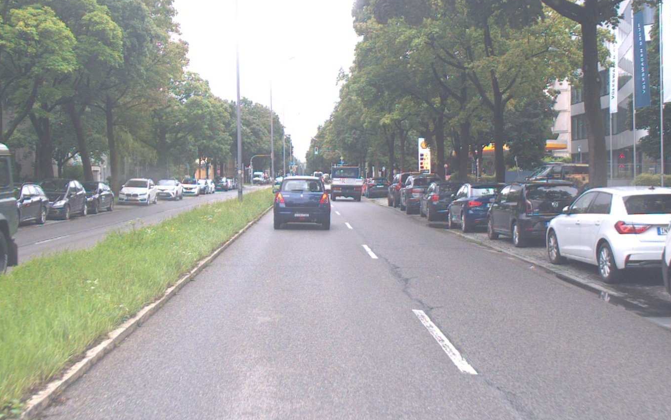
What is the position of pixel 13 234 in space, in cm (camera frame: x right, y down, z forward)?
(-490, 35, 1209)

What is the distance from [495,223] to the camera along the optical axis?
20697mm

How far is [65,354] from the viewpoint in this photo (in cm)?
599

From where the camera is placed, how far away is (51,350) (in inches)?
229

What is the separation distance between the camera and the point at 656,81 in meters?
45.9

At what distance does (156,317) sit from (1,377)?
379cm

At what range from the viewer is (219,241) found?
641 inches

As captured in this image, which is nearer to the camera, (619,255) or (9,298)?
(9,298)

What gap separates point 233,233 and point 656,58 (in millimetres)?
34642

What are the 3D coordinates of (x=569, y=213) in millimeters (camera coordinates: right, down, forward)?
(4188, 63, 14506)

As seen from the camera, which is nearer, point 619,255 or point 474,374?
point 474,374

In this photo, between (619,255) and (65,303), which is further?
(619,255)

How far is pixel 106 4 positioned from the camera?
37023 mm

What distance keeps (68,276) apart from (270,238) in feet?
35.1

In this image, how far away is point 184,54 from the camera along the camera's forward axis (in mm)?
49354

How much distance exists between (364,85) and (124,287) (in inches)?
1138

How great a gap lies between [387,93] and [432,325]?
109 feet

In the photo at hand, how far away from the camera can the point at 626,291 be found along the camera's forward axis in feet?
39.5

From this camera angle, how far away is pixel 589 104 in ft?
66.8

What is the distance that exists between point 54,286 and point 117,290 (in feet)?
2.80

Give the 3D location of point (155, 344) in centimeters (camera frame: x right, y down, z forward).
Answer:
(-166, 118, 741)

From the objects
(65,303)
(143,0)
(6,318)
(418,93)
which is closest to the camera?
(6,318)

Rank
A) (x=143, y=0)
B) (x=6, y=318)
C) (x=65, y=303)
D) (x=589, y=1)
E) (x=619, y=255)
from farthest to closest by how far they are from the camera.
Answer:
(x=143, y=0) > (x=589, y=1) > (x=619, y=255) > (x=65, y=303) > (x=6, y=318)
